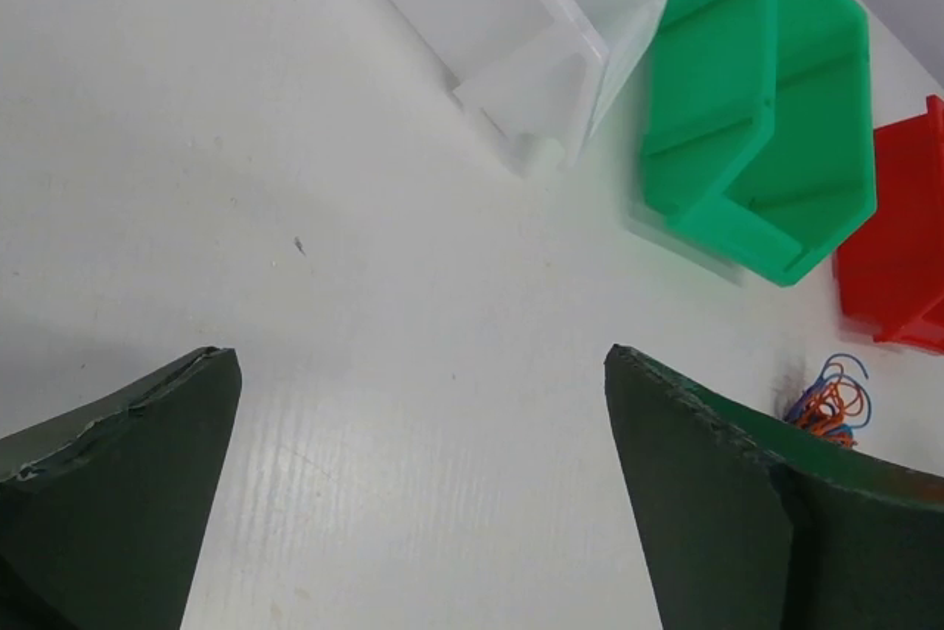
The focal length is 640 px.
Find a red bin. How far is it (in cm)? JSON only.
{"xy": [922, 267], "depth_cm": 45.4}
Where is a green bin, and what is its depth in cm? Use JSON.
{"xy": [757, 146], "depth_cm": 32.2}
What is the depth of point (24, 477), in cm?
7.5
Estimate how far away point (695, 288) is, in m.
0.403
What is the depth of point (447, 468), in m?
0.282
